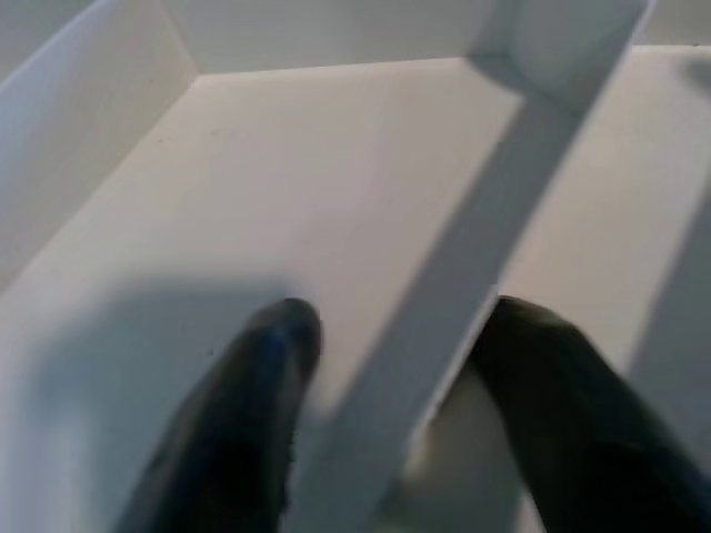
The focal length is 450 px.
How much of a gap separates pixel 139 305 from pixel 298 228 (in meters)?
0.057

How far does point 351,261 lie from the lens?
0.128m

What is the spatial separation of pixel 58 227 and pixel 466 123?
0.171m

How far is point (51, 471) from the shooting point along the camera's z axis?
0.110 m

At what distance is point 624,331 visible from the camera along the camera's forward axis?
9.9 cm

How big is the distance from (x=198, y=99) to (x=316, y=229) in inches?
4.85

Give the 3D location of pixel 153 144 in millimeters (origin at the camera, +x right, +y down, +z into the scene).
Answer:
(-97, -55, 207)

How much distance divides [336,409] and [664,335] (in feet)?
0.243

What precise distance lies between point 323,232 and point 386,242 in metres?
0.022

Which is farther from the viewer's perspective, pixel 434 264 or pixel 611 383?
pixel 434 264

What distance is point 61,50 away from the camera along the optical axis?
185 mm

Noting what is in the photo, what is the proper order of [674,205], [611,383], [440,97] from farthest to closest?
[440,97] → [674,205] → [611,383]

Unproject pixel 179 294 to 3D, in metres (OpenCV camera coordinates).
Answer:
(-0.057, 0.010, 0.141)

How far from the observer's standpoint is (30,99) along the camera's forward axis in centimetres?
18.1

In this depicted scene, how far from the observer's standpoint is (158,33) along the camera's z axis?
0.207 meters

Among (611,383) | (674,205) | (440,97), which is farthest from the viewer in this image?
(440,97)

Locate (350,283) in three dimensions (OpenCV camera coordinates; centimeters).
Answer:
(-0.3, 0.5, 12.4)

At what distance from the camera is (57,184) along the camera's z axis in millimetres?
188

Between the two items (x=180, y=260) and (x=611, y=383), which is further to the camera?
(x=180, y=260)

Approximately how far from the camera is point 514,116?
0.476 ft

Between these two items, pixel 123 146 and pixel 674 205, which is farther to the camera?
pixel 123 146

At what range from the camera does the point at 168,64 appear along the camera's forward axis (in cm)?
21.5

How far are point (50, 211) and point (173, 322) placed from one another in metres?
0.099
